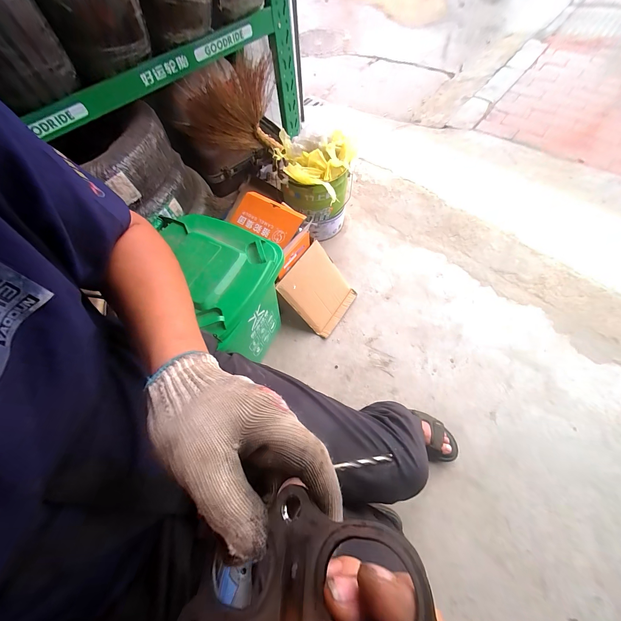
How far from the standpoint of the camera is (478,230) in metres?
1.22

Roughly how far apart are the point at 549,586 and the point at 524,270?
3.355ft

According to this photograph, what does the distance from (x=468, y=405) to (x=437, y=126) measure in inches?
89.81

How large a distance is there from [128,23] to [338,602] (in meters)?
1.15

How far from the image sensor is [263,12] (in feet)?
3.18

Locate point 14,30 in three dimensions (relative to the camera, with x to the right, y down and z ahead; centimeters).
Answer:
(-63.0, -59.6, 56.1)

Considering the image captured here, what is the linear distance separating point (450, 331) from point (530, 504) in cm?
55.3

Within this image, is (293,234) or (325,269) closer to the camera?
(293,234)

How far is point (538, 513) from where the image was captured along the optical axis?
0.76 meters

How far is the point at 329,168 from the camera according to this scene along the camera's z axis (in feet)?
3.23

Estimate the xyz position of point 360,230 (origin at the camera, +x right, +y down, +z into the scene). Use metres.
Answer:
(0.241, -0.386, 1.266)

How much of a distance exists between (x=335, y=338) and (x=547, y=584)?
0.86m

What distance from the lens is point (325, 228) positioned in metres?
1.19

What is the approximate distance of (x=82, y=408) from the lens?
228mm

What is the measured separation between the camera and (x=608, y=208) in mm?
1447

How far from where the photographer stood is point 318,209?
107.6cm

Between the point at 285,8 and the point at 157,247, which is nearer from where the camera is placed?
the point at 157,247

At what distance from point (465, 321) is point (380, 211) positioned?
0.65 m

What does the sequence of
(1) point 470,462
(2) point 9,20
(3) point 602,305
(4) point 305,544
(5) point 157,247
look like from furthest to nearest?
(3) point 602,305, (1) point 470,462, (2) point 9,20, (5) point 157,247, (4) point 305,544

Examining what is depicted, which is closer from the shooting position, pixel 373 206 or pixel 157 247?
pixel 157 247

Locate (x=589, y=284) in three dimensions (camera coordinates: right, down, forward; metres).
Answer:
(1.158, -0.108, 1.095)

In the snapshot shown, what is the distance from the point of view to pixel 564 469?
0.81 m

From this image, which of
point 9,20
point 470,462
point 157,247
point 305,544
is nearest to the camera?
point 305,544
